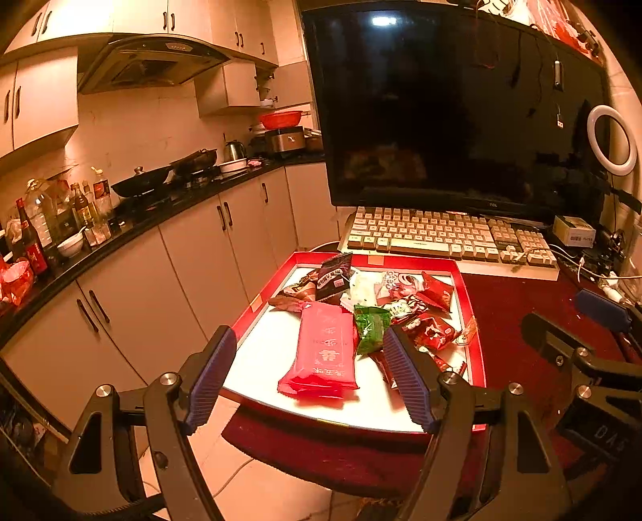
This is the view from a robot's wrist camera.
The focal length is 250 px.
Can you tell me whether the surface at (x=206, y=307) or the snack packets located at (x=321, y=348) is closer to the camera? Answer in a sentence.
=> Checking the surface at (x=206, y=307) against the snack packets located at (x=321, y=348), the one with less depth is the snack packets located at (x=321, y=348).
Can you tell me whether the surface at (x=210, y=87) or the red tray located at (x=475, y=364) is closer to the camera? Answer in a sentence.
=> Checking the surface at (x=210, y=87) against the red tray located at (x=475, y=364), the one with less depth is the red tray located at (x=475, y=364).
Can you tell me whether the surface at (x=411, y=271) or the surface at (x=254, y=424) is closer to the camera? Answer in a sentence.
=> Checking the surface at (x=411, y=271) against the surface at (x=254, y=424), the one with less depth is the surface at (x=254, y=424).
Can you tell me whether the surface at (x=358, y=384) or the surface at (x=464, y=384) is closer to the camera? Answer in a sentence.
=> Checking the surface at (x=358, y=384) against the surface at (x=464, y=384), the one with less depth is the surface at (x=464, y=384).
So how far away from us is the surface at (x=400, y=135) in this picture (cm)? Answer in a sentence.
=> The surface at (x=400, y=135) appears at a camera distance of 39.3 cm.
Between the surface at (x=358, y=384) and the surface at (x=254, y=424), what's the distance (cm)? Answer in a sentence.
=> Measured point to point, the surface at (x=358, y=384) and the surface at (x=254, y=424) are 10.0 cm apart.
